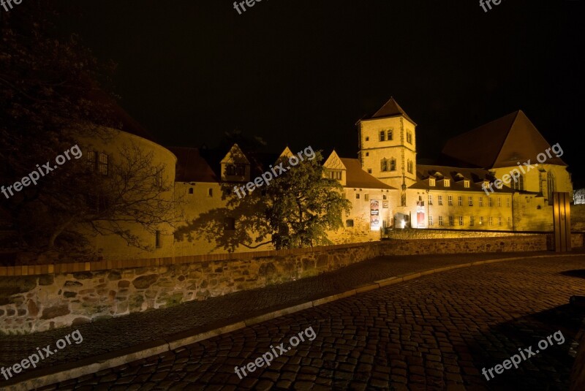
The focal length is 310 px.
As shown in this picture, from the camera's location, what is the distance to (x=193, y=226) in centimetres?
2797

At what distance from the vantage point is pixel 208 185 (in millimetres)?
28609

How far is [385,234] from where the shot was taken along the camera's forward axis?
124 feet

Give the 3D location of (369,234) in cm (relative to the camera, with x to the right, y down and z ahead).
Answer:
(923, 473, 3734)

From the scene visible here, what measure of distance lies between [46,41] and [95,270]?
20.6 feet

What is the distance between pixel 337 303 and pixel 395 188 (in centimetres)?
3557

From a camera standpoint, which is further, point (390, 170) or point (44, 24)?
point (390, 170)

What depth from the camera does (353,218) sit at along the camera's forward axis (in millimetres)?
36562

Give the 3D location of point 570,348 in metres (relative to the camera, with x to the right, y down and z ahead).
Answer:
(4.03, 2.22, 4.53)

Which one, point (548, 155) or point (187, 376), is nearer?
point (187, 376)

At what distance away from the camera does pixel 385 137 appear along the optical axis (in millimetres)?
43188

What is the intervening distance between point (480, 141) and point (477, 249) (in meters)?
46.1

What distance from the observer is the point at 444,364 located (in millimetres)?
4105

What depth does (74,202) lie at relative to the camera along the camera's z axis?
394 inches

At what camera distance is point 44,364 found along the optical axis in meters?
4.37

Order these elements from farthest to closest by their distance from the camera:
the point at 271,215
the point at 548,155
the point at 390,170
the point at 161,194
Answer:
the point at 548,155, the point at 390,170, the point at 271,215, the point at 161,194

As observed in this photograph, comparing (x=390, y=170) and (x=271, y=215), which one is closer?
(x=271, y=215)

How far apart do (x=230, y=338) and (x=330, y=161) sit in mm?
30731

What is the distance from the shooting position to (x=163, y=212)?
16094 millimetres

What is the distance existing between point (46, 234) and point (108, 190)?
4.09m

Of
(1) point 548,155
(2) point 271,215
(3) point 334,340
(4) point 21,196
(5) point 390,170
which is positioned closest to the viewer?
(3) point 334,340

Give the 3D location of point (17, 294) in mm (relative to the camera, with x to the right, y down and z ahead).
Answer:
(-4791, 1731, 5430)

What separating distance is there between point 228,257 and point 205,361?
3.81 meters
